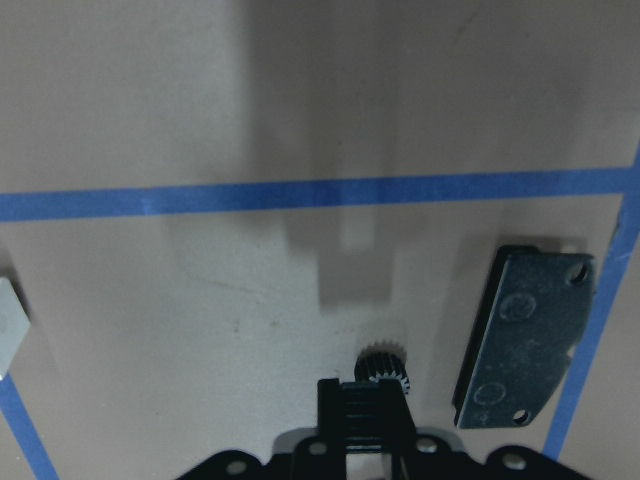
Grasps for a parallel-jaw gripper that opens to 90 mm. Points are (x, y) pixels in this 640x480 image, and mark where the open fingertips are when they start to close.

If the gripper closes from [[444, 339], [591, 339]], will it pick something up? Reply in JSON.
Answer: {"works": true}

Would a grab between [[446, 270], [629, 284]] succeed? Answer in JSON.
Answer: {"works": true}

